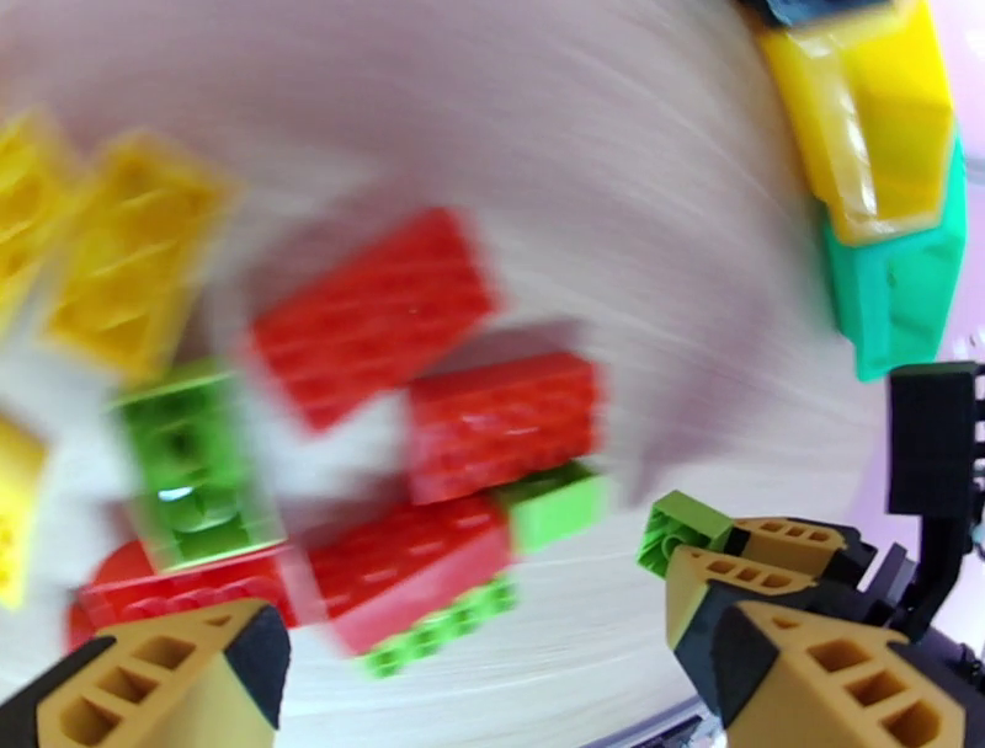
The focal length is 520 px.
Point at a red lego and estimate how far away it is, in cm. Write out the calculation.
Location: (377, 318)
Opposite edges: (280, 382), (474, 258)
Apparent span = √((474 - 280)² + (382 - 258)²) = 230 px
True span ≈ 5.6 cm
Depth = focal length · true span / apparent span = 520 · 5.6 / 230 = 12.7 cm
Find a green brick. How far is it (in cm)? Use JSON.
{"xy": [552, 505], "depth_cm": 15.5}
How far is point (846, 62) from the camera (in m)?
0.227
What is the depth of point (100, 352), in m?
0.086
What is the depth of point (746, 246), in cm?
21.5
